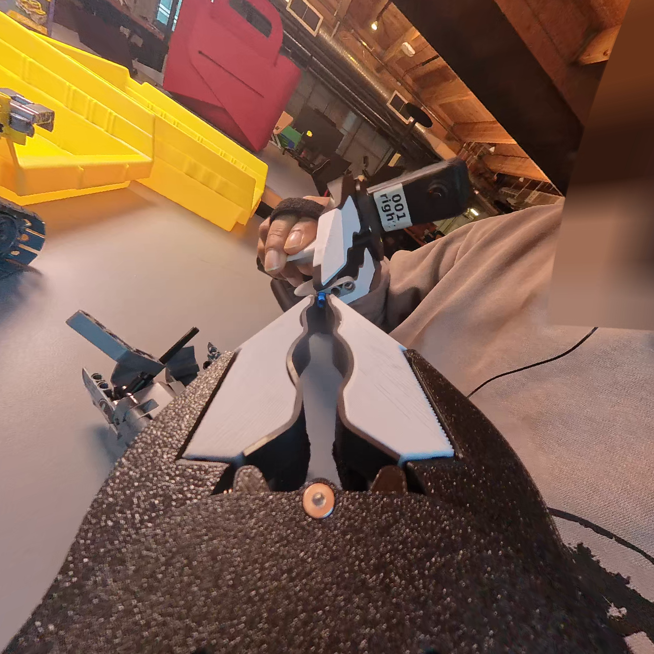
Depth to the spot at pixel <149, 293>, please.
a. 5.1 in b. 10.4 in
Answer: b.
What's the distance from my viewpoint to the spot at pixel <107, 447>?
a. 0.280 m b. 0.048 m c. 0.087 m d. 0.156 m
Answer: d.
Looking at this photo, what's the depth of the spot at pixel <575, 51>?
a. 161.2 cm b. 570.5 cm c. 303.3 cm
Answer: c.
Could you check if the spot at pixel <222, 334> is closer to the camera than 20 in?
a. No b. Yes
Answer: b.
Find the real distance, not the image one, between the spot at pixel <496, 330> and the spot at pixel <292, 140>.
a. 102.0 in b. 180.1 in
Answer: b.
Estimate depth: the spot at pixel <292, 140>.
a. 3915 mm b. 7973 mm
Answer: a.
